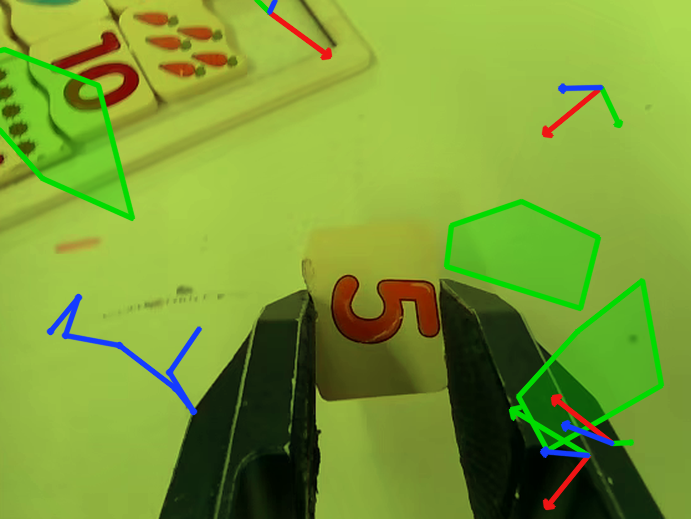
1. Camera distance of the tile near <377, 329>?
Maybe 3.7 in.
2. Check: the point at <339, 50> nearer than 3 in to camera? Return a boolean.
False
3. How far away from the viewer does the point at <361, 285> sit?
Maybe 3.8 in.
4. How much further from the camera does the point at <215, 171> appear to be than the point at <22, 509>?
Roughly 1.3 in farther from the camera.
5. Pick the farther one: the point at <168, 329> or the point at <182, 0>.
The point at <182, 0> is farther.
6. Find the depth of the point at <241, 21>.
About 6.0 in.
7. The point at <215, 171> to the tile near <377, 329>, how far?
That's roughly 2.7 in.
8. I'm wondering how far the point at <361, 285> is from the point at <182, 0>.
Just about 4.4 in.
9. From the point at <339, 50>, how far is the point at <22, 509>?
About 5.7 in.
